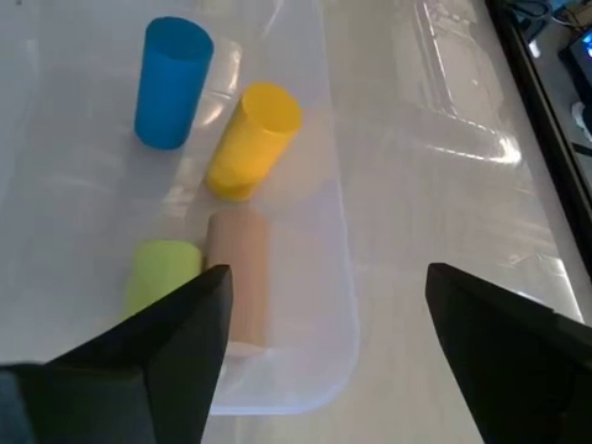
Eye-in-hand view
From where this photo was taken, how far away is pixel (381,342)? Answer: 22.1 cm
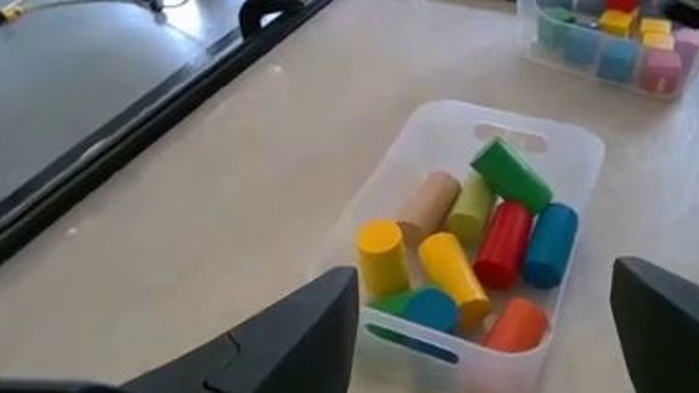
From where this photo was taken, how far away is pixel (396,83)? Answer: 60.9 cm
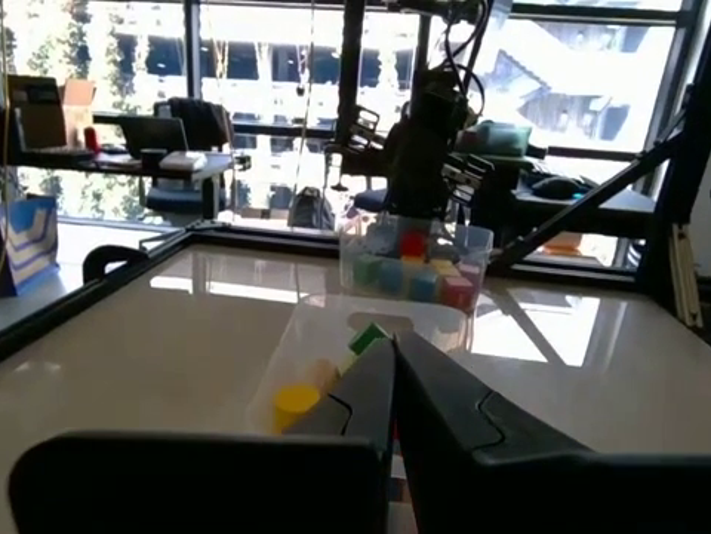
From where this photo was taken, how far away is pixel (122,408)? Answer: 36.8 cm
